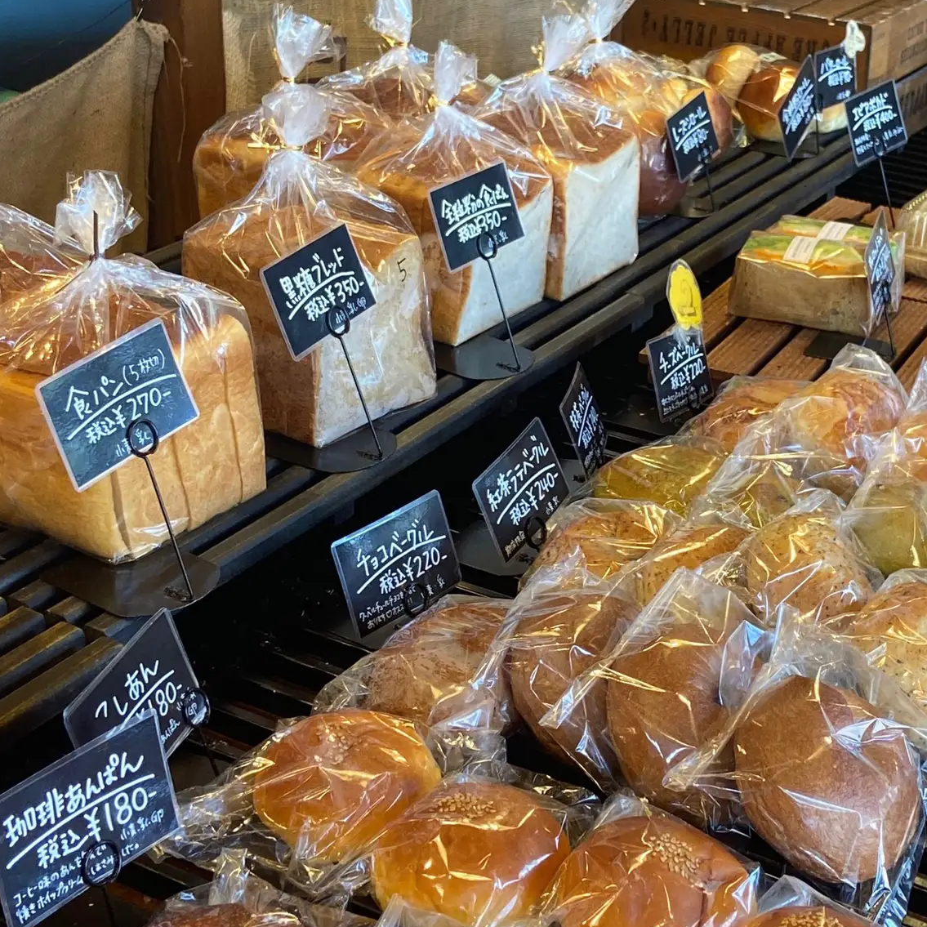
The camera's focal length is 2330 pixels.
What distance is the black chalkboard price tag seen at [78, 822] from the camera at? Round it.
About 1.2 m.
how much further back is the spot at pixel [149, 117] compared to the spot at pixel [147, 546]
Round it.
My estimate is 0.7 m.
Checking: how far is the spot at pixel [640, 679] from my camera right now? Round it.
Estimated at 1.3 m.
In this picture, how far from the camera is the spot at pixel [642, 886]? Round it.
Depth: 1.2 m.
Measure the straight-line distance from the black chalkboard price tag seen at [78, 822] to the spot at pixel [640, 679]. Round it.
I'd say 0.3 m.
